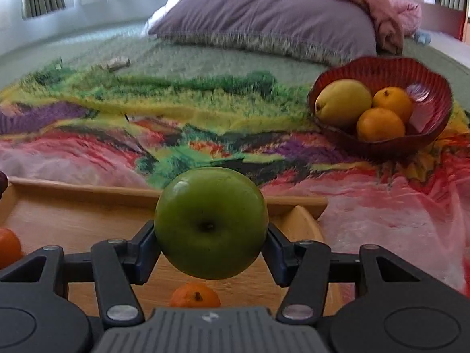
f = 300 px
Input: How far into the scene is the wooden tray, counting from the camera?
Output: 28.9 centimeters
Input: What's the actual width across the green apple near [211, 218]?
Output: 4.5 centimeters
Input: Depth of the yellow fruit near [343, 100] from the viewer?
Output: 37.1 centimeters
